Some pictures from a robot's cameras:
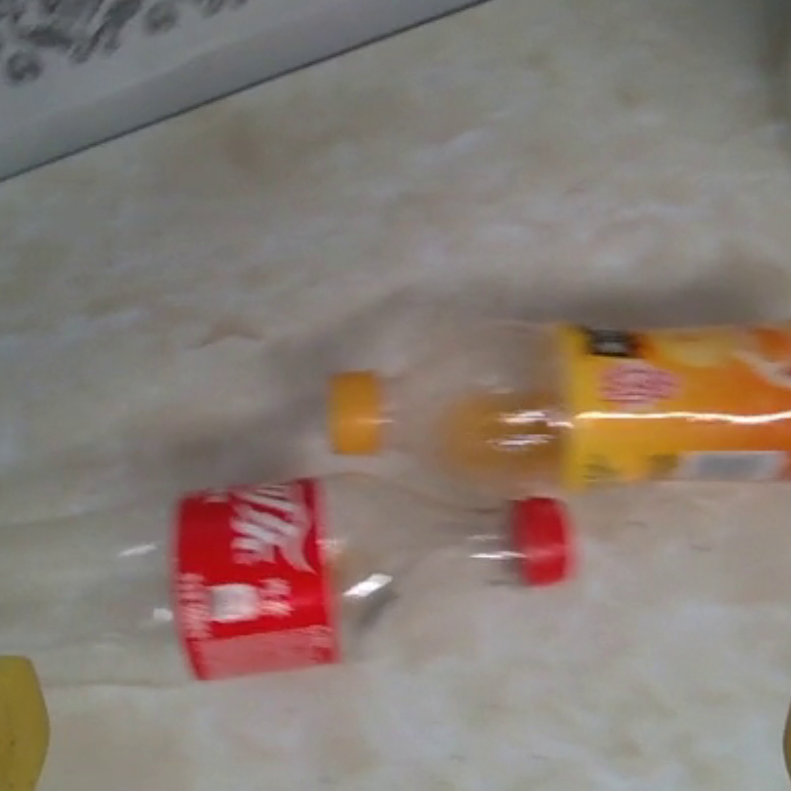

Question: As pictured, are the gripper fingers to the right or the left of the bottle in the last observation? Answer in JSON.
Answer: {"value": "right"}

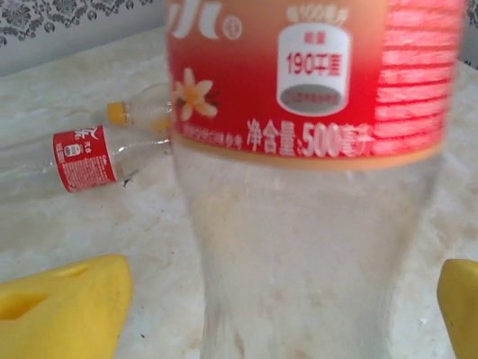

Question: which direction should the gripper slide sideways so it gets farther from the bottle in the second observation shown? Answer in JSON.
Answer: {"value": "right"}

